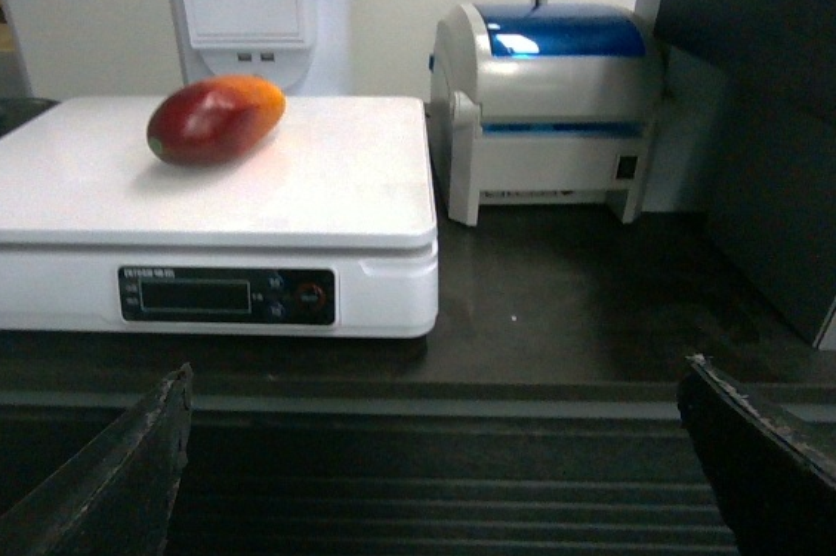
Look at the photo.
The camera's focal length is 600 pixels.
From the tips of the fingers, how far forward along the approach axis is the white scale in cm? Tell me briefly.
Still 23.4 cm.
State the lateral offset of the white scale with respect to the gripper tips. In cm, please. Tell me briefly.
About 20.5 cm left, I think.
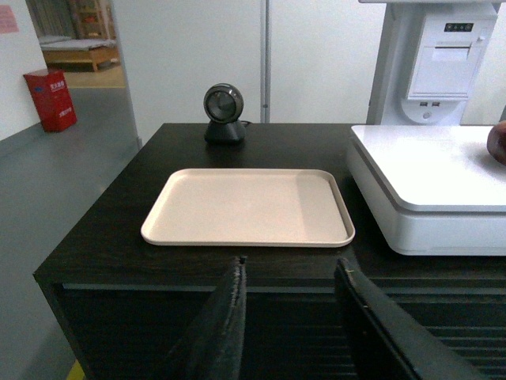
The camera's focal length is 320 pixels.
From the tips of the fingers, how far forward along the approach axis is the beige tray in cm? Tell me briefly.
Still 35.8 cm.
